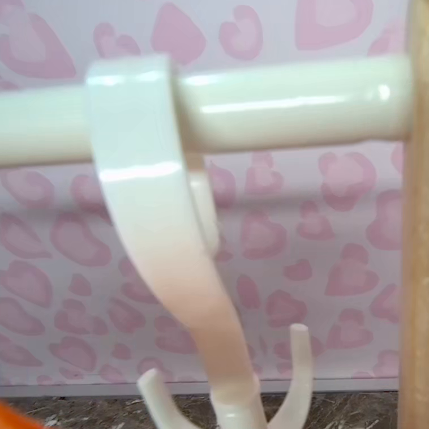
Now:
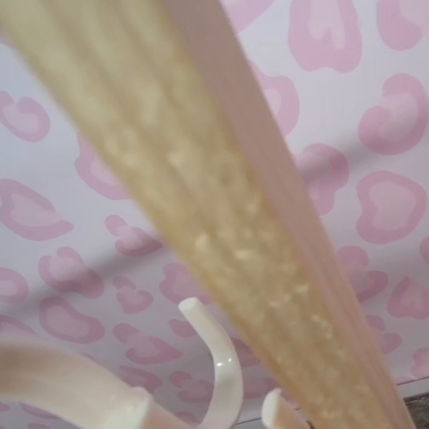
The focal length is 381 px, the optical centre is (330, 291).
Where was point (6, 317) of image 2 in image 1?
[19, 219]
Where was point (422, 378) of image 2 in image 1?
[381, 377]
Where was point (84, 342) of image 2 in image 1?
[86, 264]
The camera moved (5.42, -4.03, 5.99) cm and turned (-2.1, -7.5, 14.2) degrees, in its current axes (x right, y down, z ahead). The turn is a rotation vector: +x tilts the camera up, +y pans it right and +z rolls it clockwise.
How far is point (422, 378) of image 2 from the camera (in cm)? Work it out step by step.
In image 1: (381, 377)
Lens distortion: small, but non-square pixels can throw off triangulation
Depth by eye ≈ 51.4 cm
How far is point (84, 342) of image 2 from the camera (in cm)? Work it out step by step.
In image 1: (86, 264)
Lens distortion: small
Without the rotation = (86, 264) rotated by (2.1, 7.5, -14.2) degrees = (150, 303)
Disparity in x = 150 - 84 = 66 px
Pixels from centre = 150 - 330 = -180 px
Depth = (focal length · move right - pixels from centre · move ahead) / disparity = (381 · 5.42 - (-180) · 5.99) / 66 = (2065.02 - (-1078.2)) / 66 = 3143.22 / 66 = 47.6 cm
